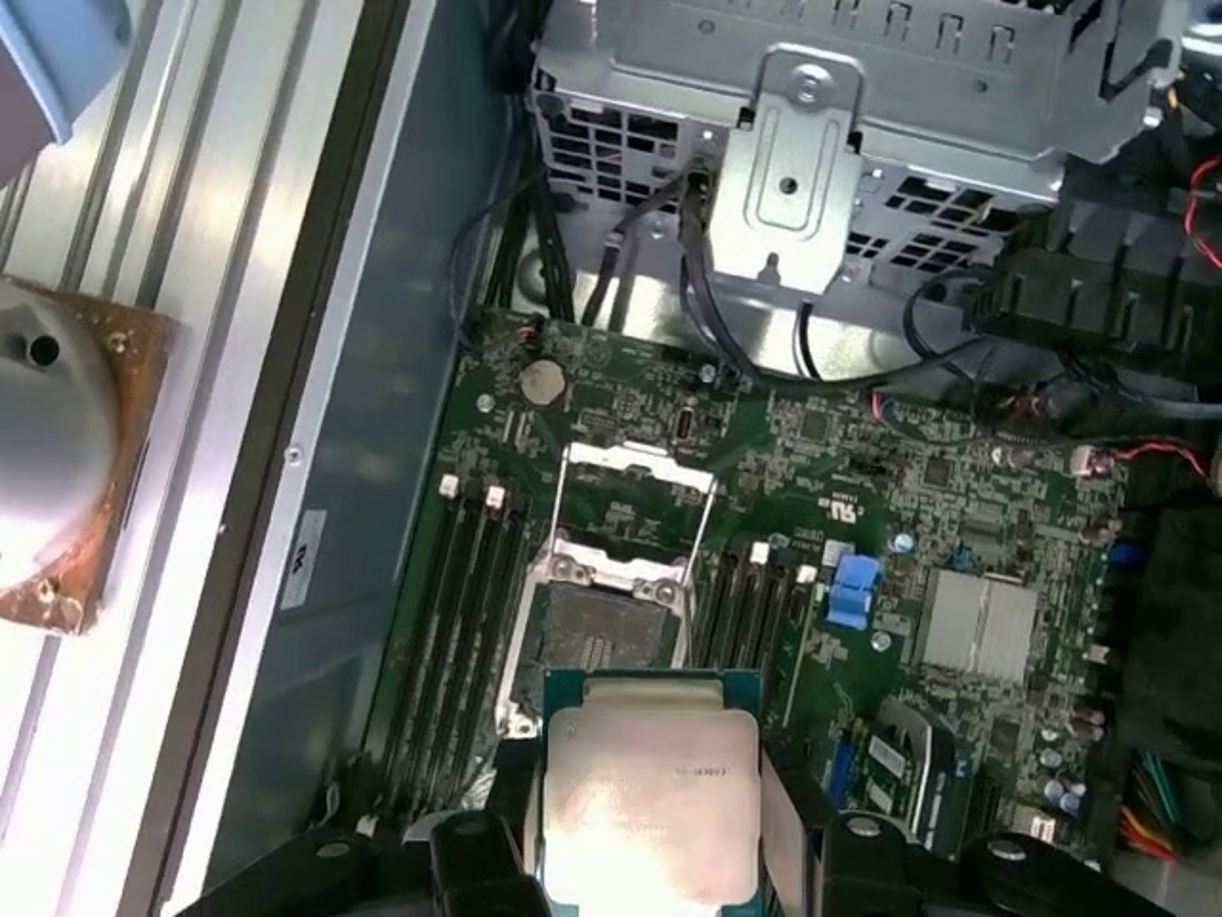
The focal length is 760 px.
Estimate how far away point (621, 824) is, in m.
0.148
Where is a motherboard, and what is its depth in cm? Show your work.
Location: (634, 507)
Endpoints: (408, 562), (1095, 609)
Size in the image = √((1095 - 408)² + (609 - 562)²) = 689 px
Real size ≈ 30.4 cm
Distance = focal length × real size / size in the image = 760 × 30.4 / 689 = 33.5 cm
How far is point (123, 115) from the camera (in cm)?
37.5
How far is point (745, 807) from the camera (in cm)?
14.9
